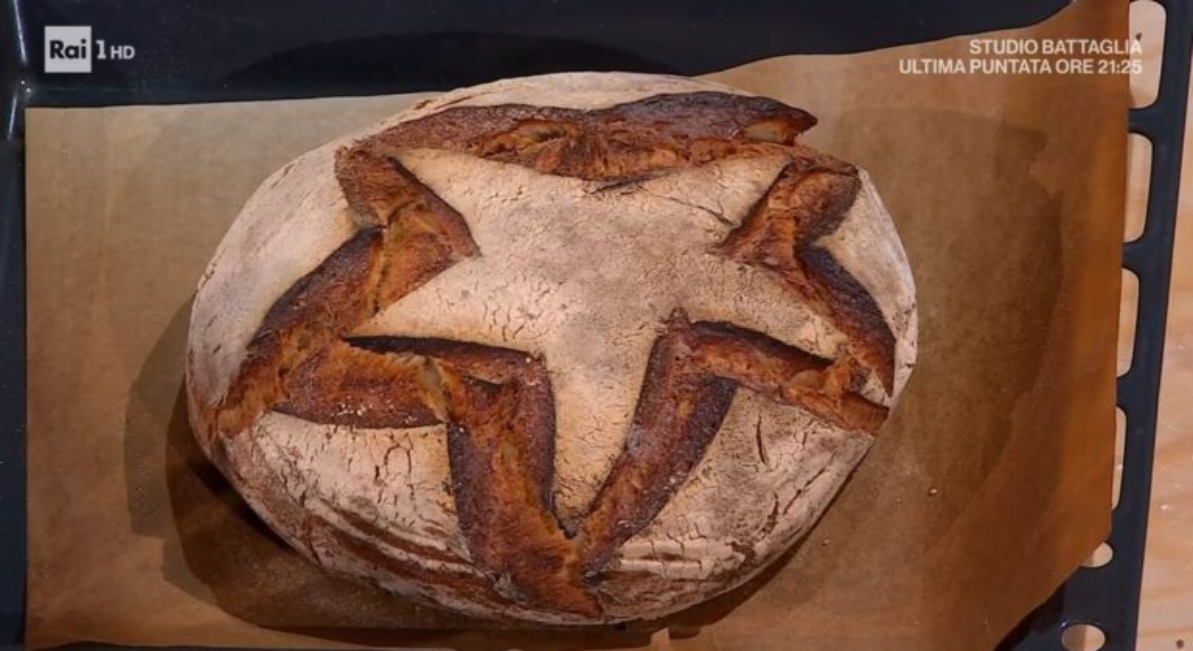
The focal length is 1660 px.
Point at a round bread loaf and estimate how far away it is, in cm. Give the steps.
Position in the image: (553, 347)
Opposite edges: (187, 384), (914, 303)
Span in the image = √((914 − 187)² + (384 − 303)²) = 731 px
True span ≈ 28.0 cm
Depth = focal length × true span ÷ span in the image = 1660 × 28.0 ÷ 731 = 63.6 cm
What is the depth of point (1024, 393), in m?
0.733
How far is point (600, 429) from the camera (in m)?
0.615
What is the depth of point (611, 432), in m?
0.615
